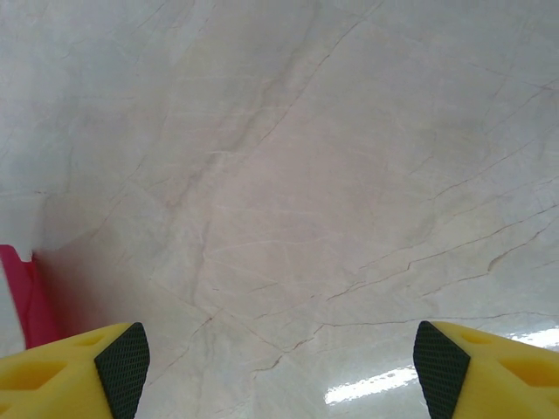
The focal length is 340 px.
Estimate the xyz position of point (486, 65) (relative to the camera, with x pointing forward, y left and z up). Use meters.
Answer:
(0.144, -0.090, 0.062)

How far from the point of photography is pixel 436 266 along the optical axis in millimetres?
167

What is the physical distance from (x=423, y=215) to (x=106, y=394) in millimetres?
147

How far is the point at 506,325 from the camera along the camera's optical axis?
15.8 cm

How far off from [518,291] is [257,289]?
137 millimetres

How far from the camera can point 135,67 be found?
230 millimetres

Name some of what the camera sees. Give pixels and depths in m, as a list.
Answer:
- table [306, 175]: 0.189 m

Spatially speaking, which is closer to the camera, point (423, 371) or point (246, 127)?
point (423, 371)

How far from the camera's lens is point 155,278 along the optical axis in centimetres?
25.6

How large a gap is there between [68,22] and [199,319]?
0.238 m

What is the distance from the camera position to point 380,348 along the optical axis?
0.187 m

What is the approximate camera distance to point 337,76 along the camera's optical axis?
0.172 metres

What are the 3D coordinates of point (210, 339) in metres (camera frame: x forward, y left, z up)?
(0.242, 0.046, -0.091)

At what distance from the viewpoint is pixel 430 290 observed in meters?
0.170

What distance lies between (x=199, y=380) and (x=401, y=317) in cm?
15.9

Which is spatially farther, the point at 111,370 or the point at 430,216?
the point at 430,216

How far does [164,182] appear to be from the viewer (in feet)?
0.771

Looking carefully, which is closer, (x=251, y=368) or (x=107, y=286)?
(x=251, y=368)
